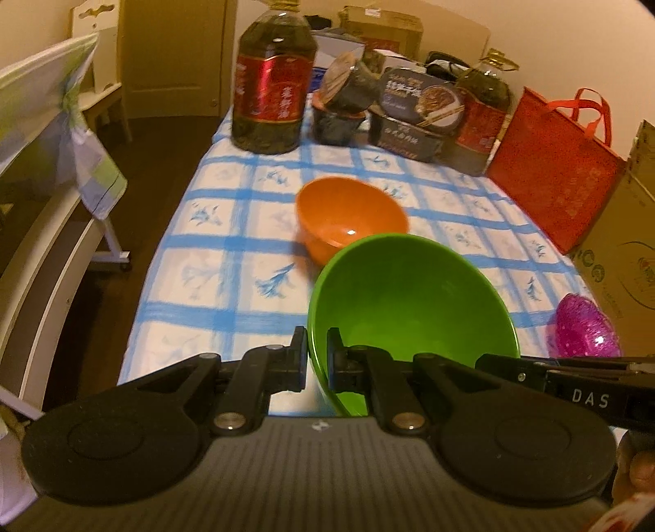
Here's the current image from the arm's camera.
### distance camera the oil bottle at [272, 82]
19.9 in

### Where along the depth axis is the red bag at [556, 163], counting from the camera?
21.1 in

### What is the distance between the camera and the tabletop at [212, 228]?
16.9 in

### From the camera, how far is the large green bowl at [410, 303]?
8.9 in

